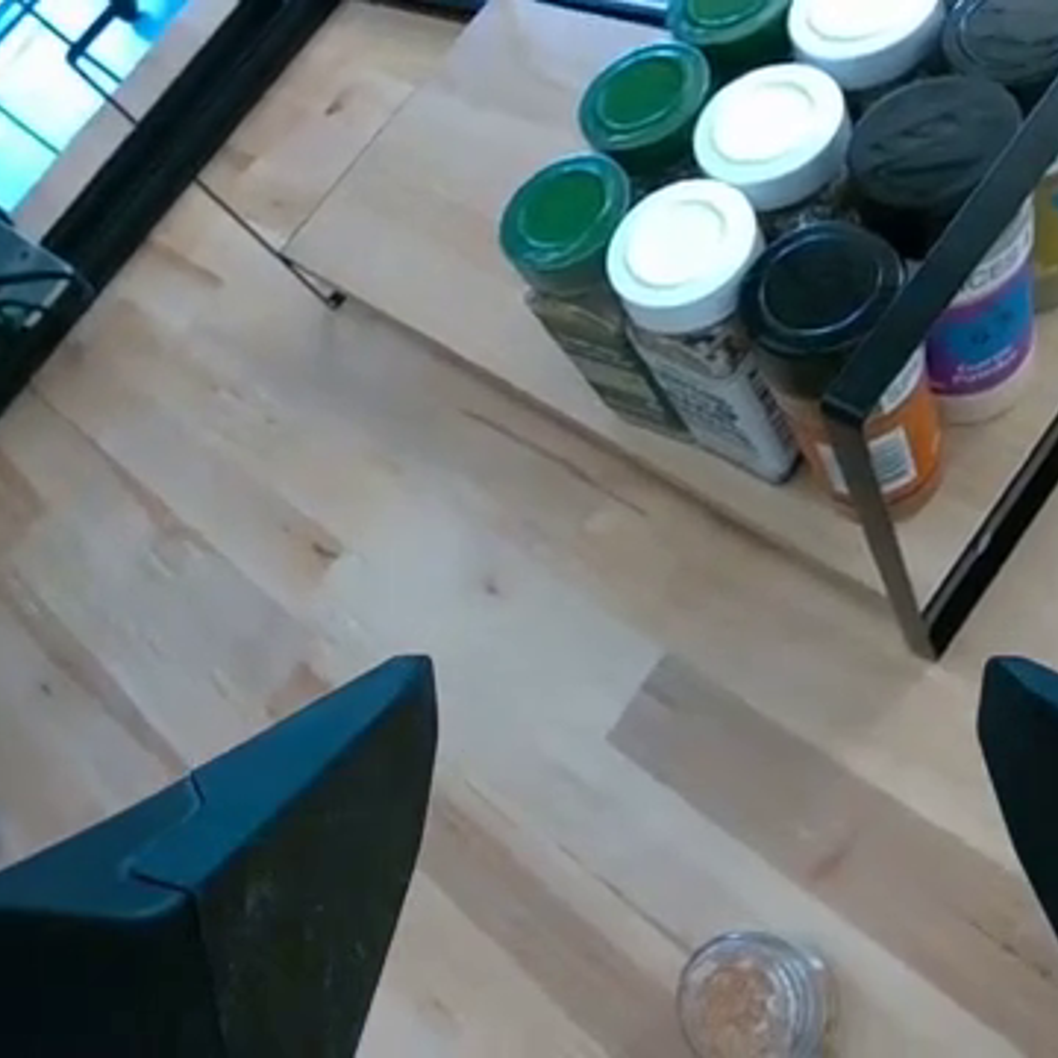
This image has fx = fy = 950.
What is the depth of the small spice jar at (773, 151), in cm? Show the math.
Real size ≈ 4.1 cm
Edge pixels: (707, 173), (847, 128)
Apparent size = √((847 - 707)² + (173 - 128)²) = 147 px
Distance = focal length × real size / apparent size = 950 × 4.1 / 147 = 26.5 cm
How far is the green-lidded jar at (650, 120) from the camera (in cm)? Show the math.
Real size ≈ 4.2 cm
Edge pixels: (611, 157), (707, 66)
Apparent size = √((707 - 611)² + (157 - 66)²) = 132 px
Distance = focal length × real size / apparent size = 950 × 4.2 / 132 = 30.2 cm
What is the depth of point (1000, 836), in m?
0.315
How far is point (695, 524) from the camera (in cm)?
40.8
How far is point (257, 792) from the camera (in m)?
0.071
